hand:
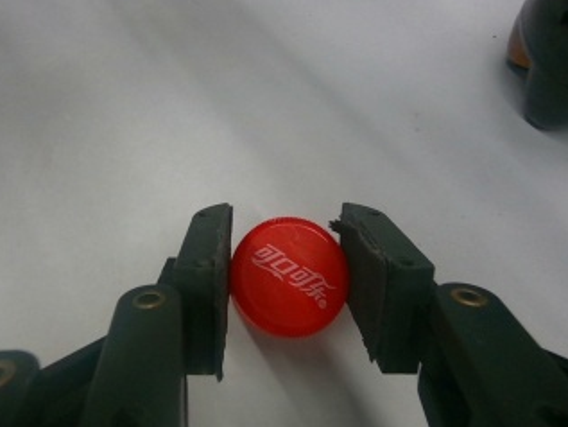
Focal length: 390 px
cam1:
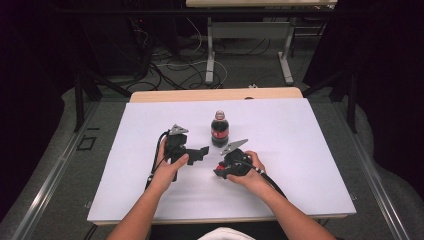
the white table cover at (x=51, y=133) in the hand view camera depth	6 inches
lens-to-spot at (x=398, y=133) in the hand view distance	5 inches
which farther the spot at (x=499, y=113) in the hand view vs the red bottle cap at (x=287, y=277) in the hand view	the spot at (x=499, y=113) in the hand view
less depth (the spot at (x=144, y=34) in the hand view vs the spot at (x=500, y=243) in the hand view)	the spot at (x=500, y=243) in the hand view
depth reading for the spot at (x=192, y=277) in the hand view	3 inches
